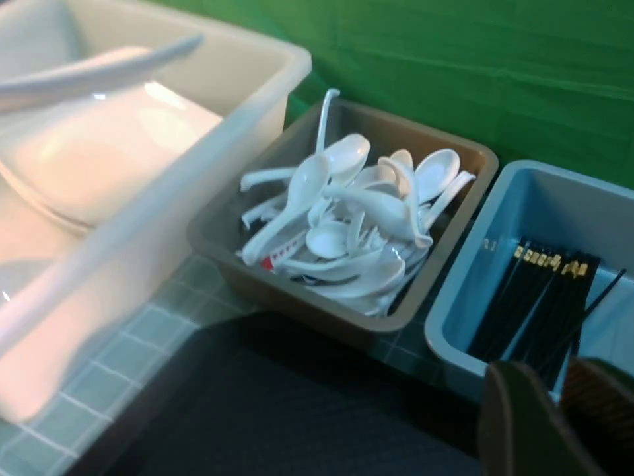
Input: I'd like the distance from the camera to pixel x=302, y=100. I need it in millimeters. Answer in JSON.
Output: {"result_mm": 763}
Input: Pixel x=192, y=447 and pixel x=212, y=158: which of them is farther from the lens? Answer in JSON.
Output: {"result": "pixel x=212, y=158"}
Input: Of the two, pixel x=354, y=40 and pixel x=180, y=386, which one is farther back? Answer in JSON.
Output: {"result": "pixel x=354, y=40"}
